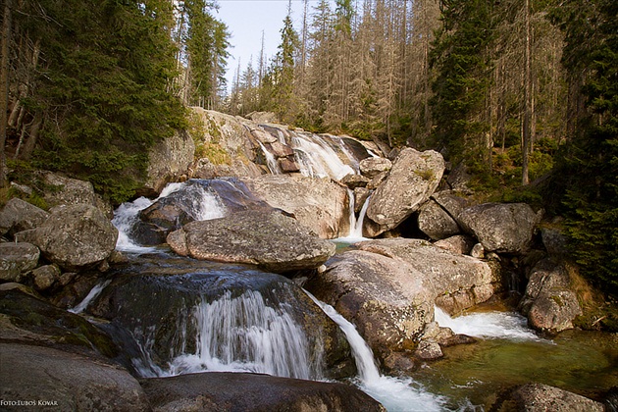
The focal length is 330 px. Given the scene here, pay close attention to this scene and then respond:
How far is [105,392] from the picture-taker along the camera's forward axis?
3.24 meters

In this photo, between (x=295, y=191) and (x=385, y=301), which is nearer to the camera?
(x=385, y=301)

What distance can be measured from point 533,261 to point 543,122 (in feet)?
50.4

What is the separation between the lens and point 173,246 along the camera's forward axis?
9.38 m

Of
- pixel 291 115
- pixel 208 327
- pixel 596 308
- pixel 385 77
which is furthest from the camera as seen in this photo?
pixel 291 115

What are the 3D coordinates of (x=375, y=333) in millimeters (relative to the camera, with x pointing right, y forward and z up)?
(1563, 7742, -2999)

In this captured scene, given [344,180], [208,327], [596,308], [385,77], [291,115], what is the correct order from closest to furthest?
[208,327], [596,308], [344,180], [385,77], [291,115]

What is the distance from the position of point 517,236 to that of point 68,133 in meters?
16.2

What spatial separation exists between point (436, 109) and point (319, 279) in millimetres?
16432

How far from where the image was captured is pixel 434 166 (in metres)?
16.0

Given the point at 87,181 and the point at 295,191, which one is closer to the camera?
the point at 87,181

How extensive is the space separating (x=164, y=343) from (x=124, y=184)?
7990mm

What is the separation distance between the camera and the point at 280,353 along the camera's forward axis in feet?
21.1

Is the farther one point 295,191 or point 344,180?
point 344,180

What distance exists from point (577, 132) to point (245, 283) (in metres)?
12.6

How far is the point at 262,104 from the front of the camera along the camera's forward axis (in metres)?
48.9

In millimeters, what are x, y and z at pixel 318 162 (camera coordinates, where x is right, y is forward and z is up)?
(667, 23453, 3122)

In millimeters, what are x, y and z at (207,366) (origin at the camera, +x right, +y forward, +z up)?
(-1804, 5828, -2851)

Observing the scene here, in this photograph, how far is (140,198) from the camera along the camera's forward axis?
1351cm

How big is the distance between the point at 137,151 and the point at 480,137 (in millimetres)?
17866

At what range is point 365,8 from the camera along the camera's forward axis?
53.8m

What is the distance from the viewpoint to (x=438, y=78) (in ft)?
71.4

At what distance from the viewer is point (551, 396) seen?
5.52 metres
